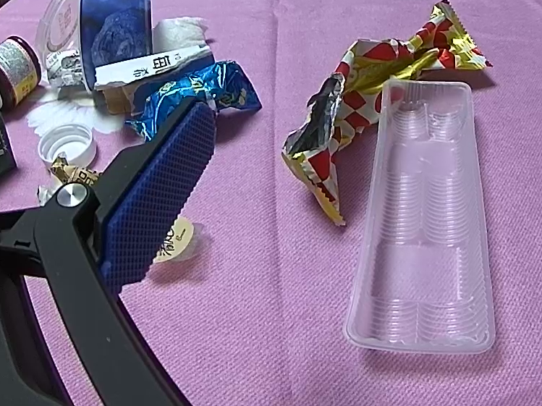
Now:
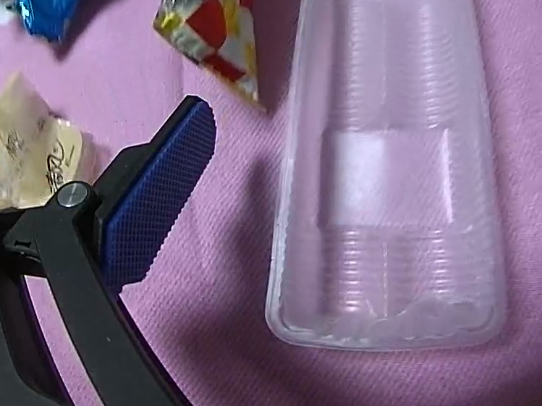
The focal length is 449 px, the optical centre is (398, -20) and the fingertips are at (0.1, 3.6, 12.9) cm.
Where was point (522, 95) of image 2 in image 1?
[508, 233]
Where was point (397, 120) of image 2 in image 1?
[427, 240]
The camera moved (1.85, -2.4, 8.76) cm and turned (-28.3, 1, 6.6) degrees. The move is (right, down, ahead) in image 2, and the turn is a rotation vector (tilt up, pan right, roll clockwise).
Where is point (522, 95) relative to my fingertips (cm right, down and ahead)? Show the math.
Match in image 1: (508, 233)
Lens distortion: too large to triangulate
Estimated depth: about 13.4 cm
Right of the camera: about 3.9 cm
Down from the camera: about 3.6 cm
From the fingertips = (right, down, depth) - fingertips = (3.9, 3.6, 13.4) - (0.1, 3.6, 12.9) = (3.8, 0.0, 0.5) cm
Is that point where the fingertips would close? maybe
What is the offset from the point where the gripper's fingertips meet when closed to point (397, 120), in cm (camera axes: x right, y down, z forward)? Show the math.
Match in image 1: (427, 240)
Lens distortion: too large to triangulate
Estimated depth: about 13.1 cm
Right of the camera: about 0.0 cm
Down from the camera: about 4.3 cm
From the fingertips = (right, down, depth) - fingertips = (0.0, 4.3, 13.1) - (0.1, 3.6, 12.9) = (-0.1, 0.7, 0.2) cm
Is that point where the fingertips would close? yes
